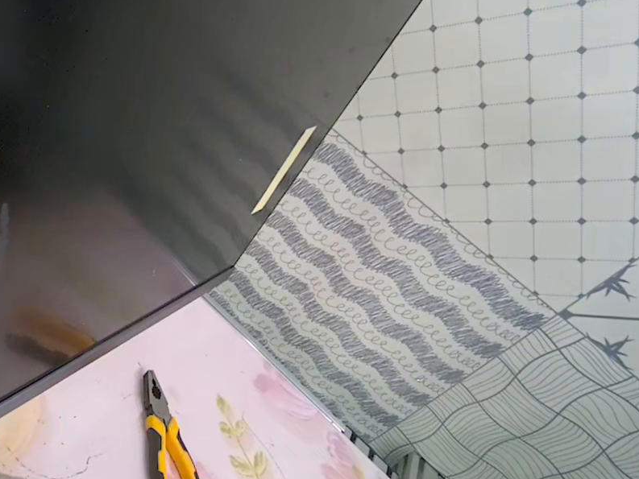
Query: How far from the camera would you say the spot at pixel <582, 454> is? Use a full sentence.
Result: The camera is separated from the spot at pixel <582, 454> by 777 mm.
Query: Could you tell me how far apart the spot at pixel <76, 441> and the spot at pixel <353, 297> really are? Use a full sentence.
Result: The 3D distance between the spot at pixel <76, 441> and the spot at pixel <353, 297> comes to 417 mm.
Query: Tell me the distance between the camera and the spot at pixel <481, 211>. Use a full sentence.
Result: The distance from the camera to the spot at pixel <481, 211> is 701 mm.
Query: How far off is the spot at pixel <353, 297> from whoever took this picture? Use a full sentence.
Result: The range from the camera to the spot at pixel <353, 297> is 779 mm.
Query: Would you say the spot at pixel <184, 398> is behind the spot at pixel <76, 441>, depth-wise, from the camera's view?
Result: yep
